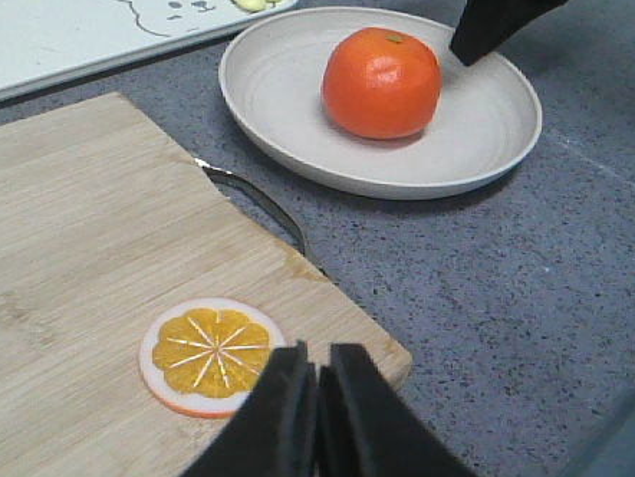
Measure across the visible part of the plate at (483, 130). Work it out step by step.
Real span ≈ 19.5 cm
Opposite edges: (220, 63), (535, 142)
Apparent span = √((535 − 220)² + (142 − 63)²) = 325 px
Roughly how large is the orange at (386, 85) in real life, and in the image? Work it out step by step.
Real span ≈ 7.0 cm
Opposite edges: (325, 70), (439, 98)
Apparent span = √((439 − 325)² + (98 − 70)²) = 117 px
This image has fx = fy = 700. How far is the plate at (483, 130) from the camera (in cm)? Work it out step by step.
Distance = focal length × real span ÷ apparent span = 700 × 19.5 ÷ 325 = 42.0 cm
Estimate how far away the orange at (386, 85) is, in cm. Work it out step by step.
Distance = focal length × real span ÷ apparent span = 700 × 7.0 ÷ 117 = 41.9 cm
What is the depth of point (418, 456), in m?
0.083
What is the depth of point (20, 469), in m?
0.243
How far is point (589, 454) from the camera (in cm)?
29.7
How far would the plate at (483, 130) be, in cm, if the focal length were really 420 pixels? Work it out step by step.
Distance = focal length × real span ÷ apparent span = 420 × 19.5 ÷ 325 = 25.2 cm
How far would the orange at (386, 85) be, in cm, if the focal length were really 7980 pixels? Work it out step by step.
Distance = focal length × real span ÷ apparent span = 7980 × 7.0 ÷ 117 = 477.4 cm
